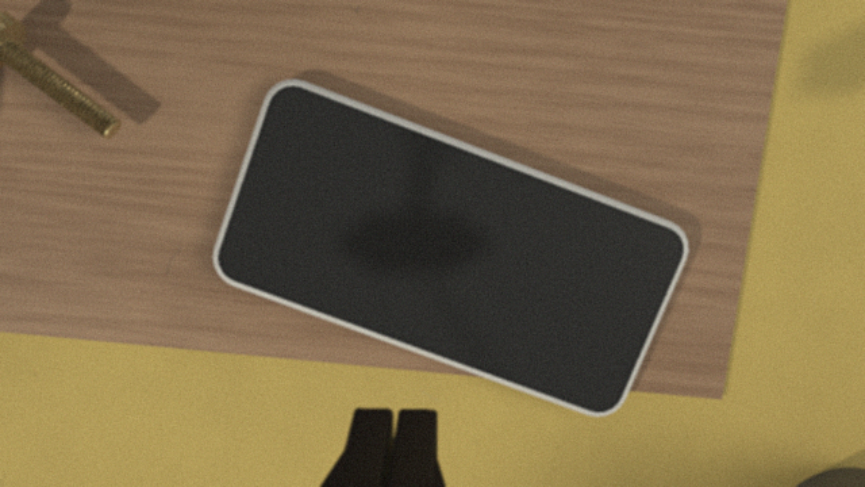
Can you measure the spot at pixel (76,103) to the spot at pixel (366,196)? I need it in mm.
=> 96 mm
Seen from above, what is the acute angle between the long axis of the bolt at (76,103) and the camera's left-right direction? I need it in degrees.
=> 38°
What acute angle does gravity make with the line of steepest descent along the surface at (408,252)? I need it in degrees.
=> 90°
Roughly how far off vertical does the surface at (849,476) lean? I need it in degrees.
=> 9°
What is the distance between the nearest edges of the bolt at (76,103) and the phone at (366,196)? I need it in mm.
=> 41 mm
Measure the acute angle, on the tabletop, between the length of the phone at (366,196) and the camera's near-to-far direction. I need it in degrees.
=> 68°
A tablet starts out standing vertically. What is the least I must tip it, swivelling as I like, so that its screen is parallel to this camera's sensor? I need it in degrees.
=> 81°
